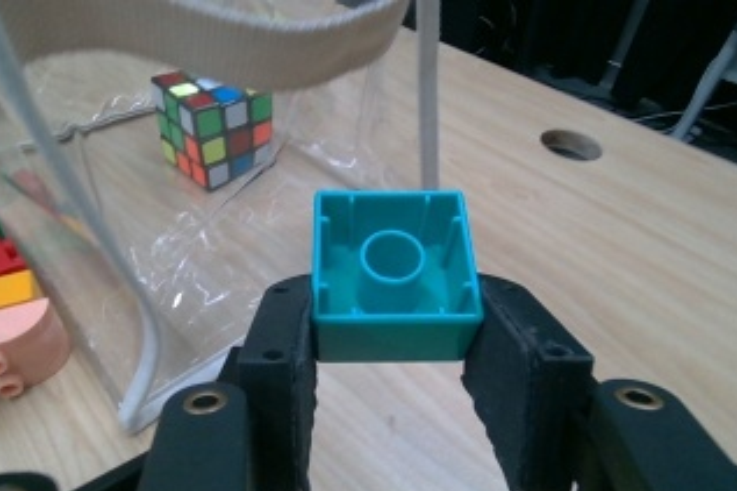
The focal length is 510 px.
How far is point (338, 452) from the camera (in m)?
0.210
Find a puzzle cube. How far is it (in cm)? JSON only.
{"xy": [215, 117], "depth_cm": 29.7}
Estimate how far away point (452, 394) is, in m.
0.234
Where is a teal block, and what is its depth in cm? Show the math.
Location: (396, 287)
Opposite edges: (397, 191), (397, 359)
Apparent size = 359 - 191 = 168 px
True size ≈ 3.4 cm
Distance from the camera = focal length * true size / apparent size = 510 * 3.4 / 168 = 10.3 cm
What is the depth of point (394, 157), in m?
0.373
